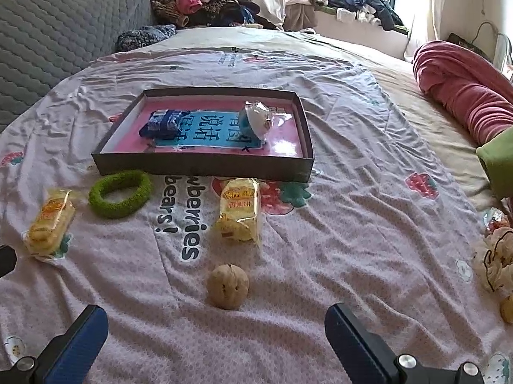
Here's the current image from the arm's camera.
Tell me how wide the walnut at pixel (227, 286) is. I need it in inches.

1.3 inches

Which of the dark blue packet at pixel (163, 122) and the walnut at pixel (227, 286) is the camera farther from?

the dark blue packet

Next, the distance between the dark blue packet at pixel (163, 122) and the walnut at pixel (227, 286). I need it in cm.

29.8 centimeters

